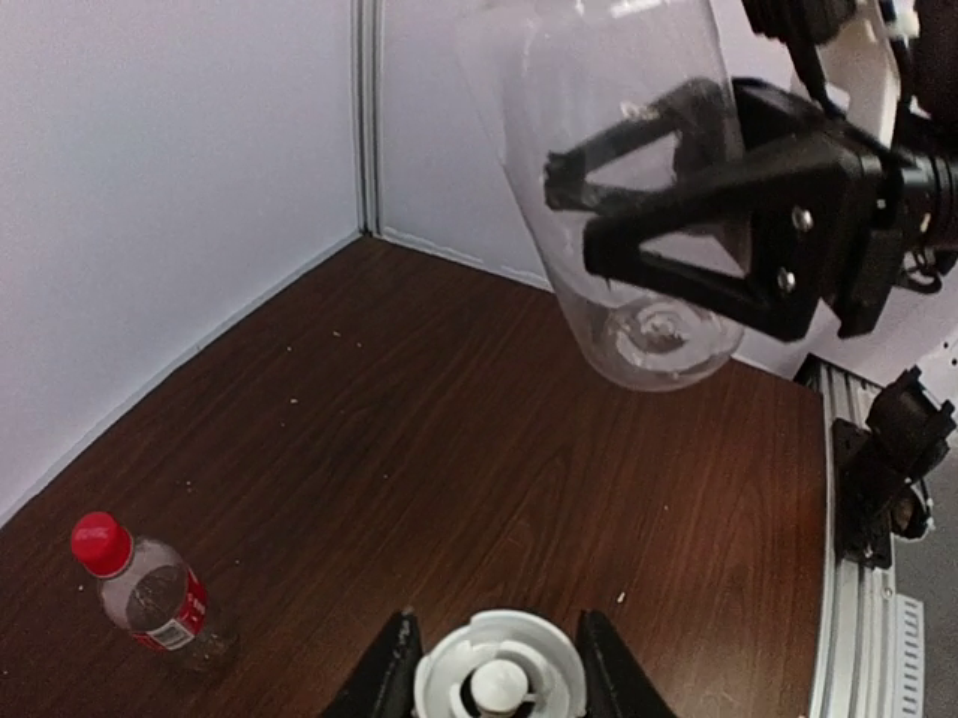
Scanning the gripper right-to-left across the camera view, does it line up with the cap seen at (101, 545) before or after crossing where it is now?
Answer: after
Suppose the arm on whichever side of the frame is closer handles the bottle seen at (151, 594). Is that the right-side arm?
Answer: no
If the gripper is at the image centre, which way, right or left, must it move in the image to get away from the bottle seen at (151, 594)?
Answer: right
